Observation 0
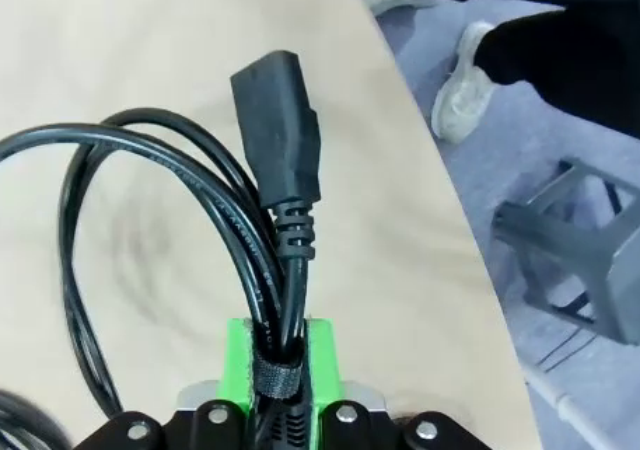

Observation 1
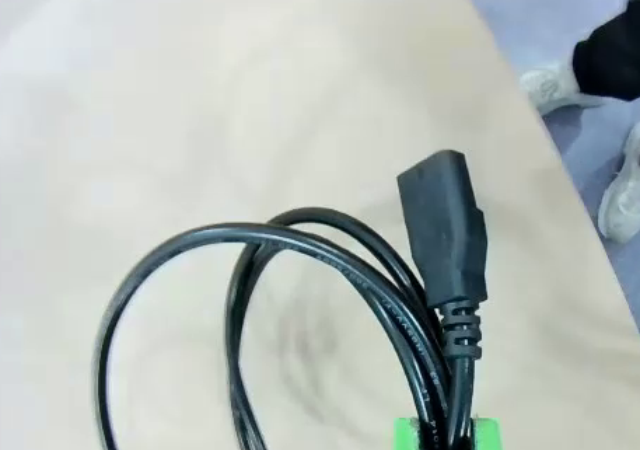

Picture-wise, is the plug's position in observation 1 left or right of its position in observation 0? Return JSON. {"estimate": "right"}
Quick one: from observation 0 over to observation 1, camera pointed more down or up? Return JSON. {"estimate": "up"}
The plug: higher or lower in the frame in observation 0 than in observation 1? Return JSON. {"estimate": "higher"}
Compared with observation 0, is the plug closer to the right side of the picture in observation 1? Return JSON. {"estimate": "yes"}
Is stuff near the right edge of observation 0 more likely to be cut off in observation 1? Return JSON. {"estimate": "yes"}
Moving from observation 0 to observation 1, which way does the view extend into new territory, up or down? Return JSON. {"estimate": "up"}
